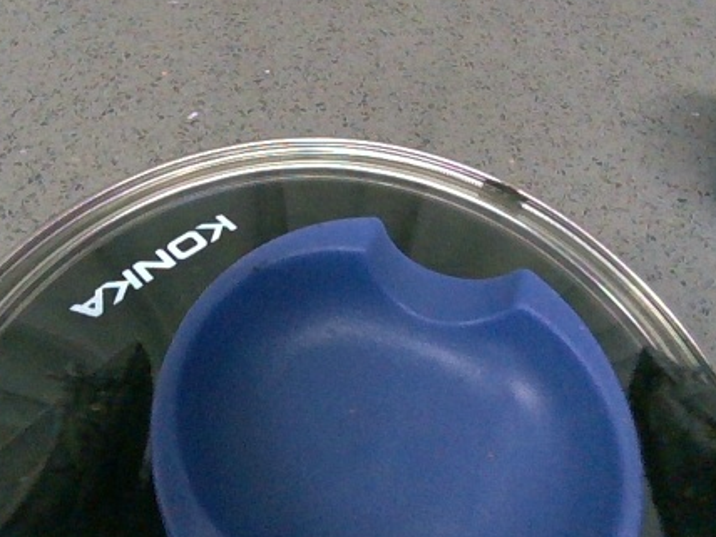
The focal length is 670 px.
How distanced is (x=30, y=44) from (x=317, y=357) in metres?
0.270

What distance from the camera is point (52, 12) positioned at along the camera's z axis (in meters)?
0.304

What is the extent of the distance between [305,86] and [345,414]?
9.34 inches

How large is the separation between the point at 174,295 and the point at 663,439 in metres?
0.084

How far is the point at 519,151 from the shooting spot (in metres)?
0.297

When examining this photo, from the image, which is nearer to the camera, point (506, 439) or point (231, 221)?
point (506, 439)

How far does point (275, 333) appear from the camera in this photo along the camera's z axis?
91mm

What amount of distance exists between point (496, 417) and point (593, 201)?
0.219 m

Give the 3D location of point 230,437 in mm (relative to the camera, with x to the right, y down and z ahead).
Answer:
(-16, 21, 83)

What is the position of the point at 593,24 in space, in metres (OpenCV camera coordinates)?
(0.124, -0.129, 0.354)

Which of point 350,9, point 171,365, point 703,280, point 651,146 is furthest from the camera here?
point 350,9

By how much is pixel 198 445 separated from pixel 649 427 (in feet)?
0.206

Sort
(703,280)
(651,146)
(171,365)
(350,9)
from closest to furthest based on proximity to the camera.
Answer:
(171,365) < (703,280) < (651,146) < (350,9)

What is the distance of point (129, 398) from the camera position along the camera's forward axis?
0.086 metres

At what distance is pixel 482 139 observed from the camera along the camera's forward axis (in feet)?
0.977

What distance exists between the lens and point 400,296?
3.72 inches

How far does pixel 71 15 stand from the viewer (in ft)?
0.998

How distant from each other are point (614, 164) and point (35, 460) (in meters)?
0.282

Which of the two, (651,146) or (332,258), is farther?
(651,146)

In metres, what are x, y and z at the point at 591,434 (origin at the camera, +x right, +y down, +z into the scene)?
(0.029, 0.020, 0.084)

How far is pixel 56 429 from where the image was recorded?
0.075 metres

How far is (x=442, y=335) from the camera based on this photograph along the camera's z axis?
3.70 inches

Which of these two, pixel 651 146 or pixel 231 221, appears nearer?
pixel 231 221
